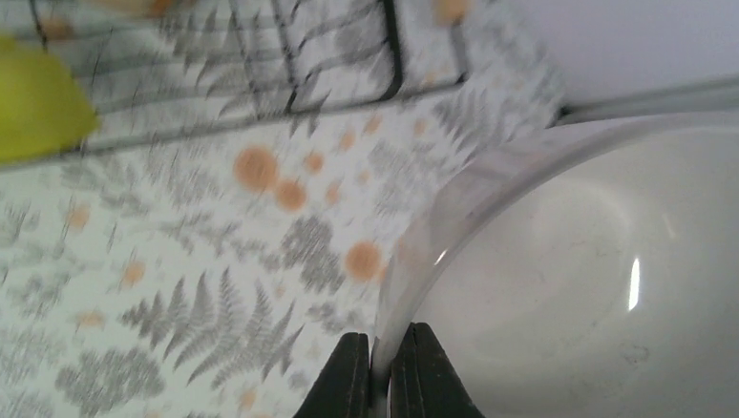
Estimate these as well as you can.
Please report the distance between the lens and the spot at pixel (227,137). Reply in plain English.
The depth is 36cm.
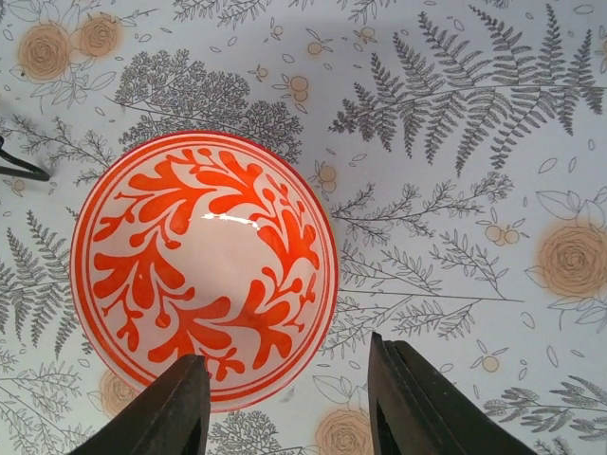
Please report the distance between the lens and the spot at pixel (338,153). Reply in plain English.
The depth is 25cm.
